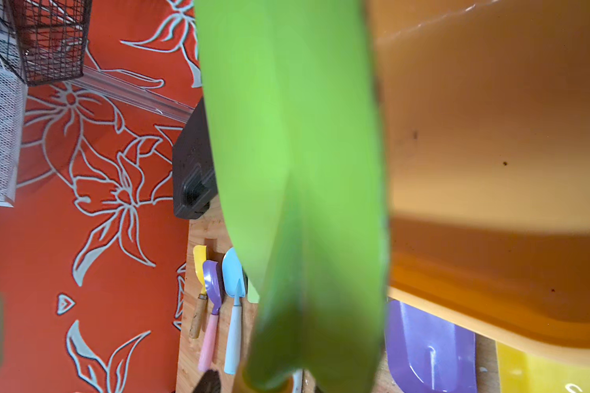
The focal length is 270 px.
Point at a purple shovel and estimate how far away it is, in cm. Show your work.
Pixel: (431, 346)
Edge pixels: (400, 387), (476, 384)
Span in the image = √((476 − 400)² + (387 − 384)²) = 76 px
True span ≈ 6.2 cm
Distance from the camera = focal length × true span ÷ span in the image = 270 × 6.2 ÷ 76 = 22.0 cm
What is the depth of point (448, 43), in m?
0.243
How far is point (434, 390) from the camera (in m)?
0.227
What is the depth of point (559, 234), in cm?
18.0
